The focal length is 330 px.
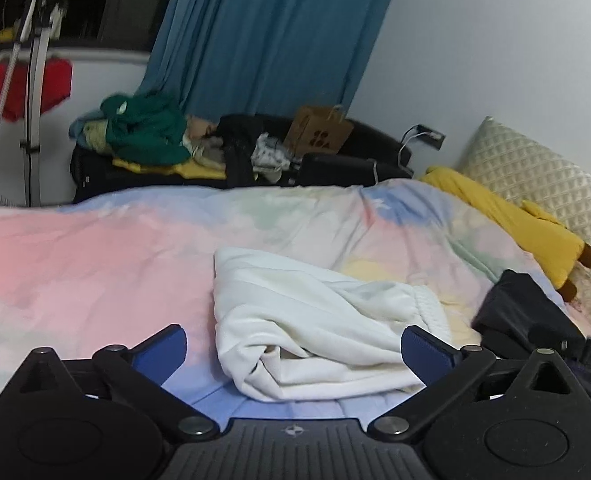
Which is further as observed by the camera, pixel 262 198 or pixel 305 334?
pixel 262 198

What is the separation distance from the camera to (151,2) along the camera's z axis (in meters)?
1.44

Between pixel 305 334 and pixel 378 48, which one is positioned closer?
pixel 305 334

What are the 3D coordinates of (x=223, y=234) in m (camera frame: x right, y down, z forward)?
(-0.146, -0.011, 0.679)

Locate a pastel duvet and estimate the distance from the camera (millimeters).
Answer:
(68, 268), 460 millimeters

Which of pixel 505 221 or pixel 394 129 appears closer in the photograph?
pixel 505 221

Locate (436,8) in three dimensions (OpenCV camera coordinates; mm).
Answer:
(845, -1395, 1546)

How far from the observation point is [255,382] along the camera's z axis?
38.1 centimetres

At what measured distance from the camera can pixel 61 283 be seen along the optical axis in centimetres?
43.0

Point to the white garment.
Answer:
(314, 326)

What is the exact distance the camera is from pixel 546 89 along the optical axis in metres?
1.19

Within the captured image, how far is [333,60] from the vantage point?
1.90m

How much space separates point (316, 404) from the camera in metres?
0.42

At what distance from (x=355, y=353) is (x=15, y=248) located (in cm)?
58.2

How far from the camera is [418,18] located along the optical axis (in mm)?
1645

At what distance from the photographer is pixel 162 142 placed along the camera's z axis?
129.8 cm

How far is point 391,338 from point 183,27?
1680 mm

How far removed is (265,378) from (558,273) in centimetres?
130.2

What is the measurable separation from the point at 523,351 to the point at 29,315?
3.062ft
